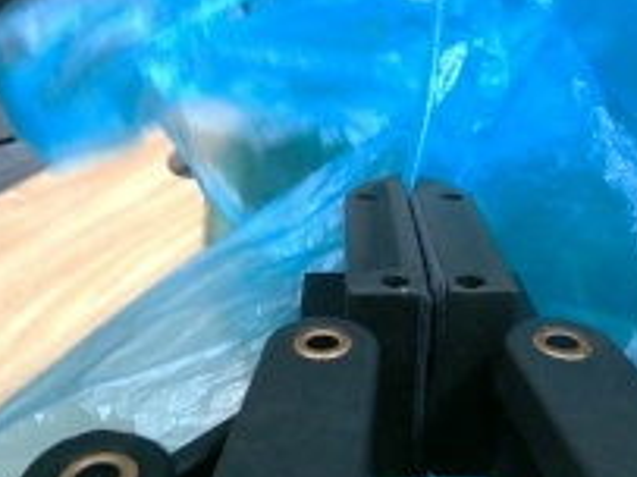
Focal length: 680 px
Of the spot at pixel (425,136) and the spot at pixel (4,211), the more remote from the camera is the spot at pixel (4,211).
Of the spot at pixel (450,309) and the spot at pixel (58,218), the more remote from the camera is the spot at pixel (58,218).
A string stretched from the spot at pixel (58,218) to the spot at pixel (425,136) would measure 39.1 cm.
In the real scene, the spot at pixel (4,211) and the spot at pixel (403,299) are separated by 47.0 cm, point to point.
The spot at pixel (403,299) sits 8.0 cm from the camera.
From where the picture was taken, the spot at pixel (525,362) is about 7.0 cm away.
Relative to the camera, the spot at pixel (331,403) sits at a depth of 6.4 cm.
